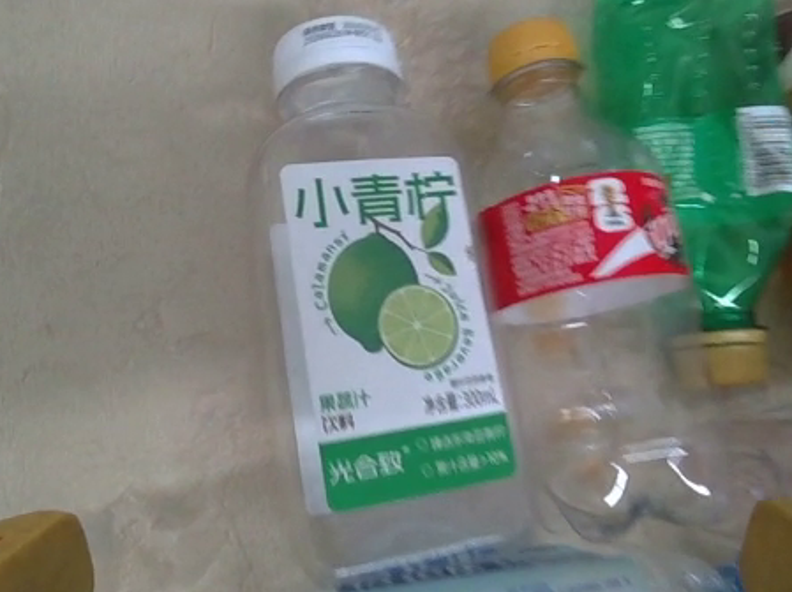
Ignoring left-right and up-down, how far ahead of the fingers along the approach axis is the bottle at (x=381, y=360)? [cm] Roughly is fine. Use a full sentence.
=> Projected onto the approach axis, the distance from the fingertips to the bottle at (x=381, y=360) comes to 9 centimetres.
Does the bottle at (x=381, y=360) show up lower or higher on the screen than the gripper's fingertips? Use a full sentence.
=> The bottle at (x=381, y=360) is higher in the picture.
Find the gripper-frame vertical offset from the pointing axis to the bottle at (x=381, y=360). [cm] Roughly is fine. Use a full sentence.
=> The gripper's vertical error to the bottle at (x=381, y=360), expressed in its own frame, is 3 centimetres down.
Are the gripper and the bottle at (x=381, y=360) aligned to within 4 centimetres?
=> Yes.
